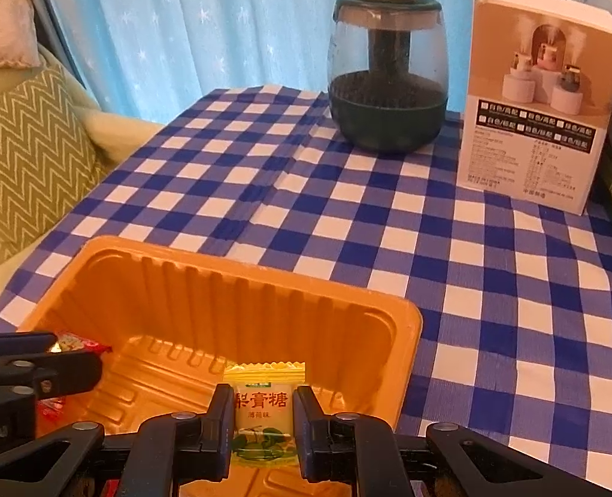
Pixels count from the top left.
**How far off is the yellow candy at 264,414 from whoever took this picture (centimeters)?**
13.4 cm or so.

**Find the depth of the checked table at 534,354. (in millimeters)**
It's about 269 mm away.

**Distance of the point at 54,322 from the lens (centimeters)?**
That's 23.8 cm.

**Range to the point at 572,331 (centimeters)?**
The camera is 27.9 cm from the point at 572,331.

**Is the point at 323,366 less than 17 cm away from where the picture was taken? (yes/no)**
No

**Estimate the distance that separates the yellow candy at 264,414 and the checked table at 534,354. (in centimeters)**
About 21.6 cm.

